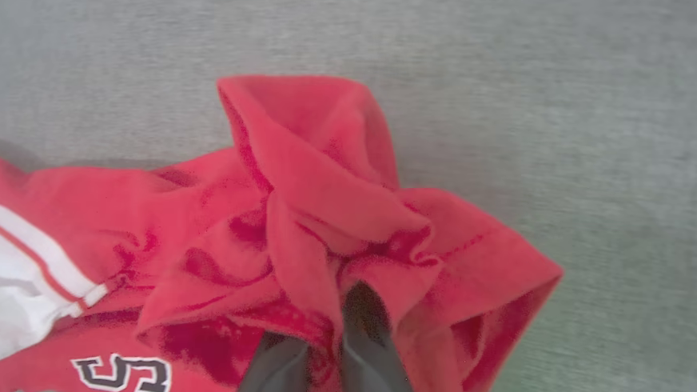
Prompt: which is nearer, the surface at (234, 63) or the surface at (647, 269)
1) the surface at (647, 269)
2) the surface at (234, 63)
Response: 1

Prompt: Measure the straight-line distance from the surface at (456, 186) to the surface at (234, 63).
1) 0.12m
2) 0.21m
3) 0.07m
4) 0.04m
Response: 1

Prompt: Pick the nearer of the surface at (78, 18) and the surface at (263, 1).
1) the surface at (263, 1)
2) the surface at (78, 18)
Response: 1

Prompt: What distance is the surface at (494, 122) from the camera at?
1) 0.33m
2) 0.16m
Response: 2

Prompt: Report the depth value at the surface at (636, 263).
1) 0.27m
2) 0.98m
3) 0.14m
4) 0.51m
Response: 3

Prompt: From the camera, how far is the surface at (456, 186)?
1) 0.02m
2) 0.16m
3) 0.08m
4) 0.04m
Response: 2

Prompt: Measure the straight-line distance from the surface at (263, 1) to the surface at (636, 263).
1) 0.34m
2) 0.19m
Response: 2

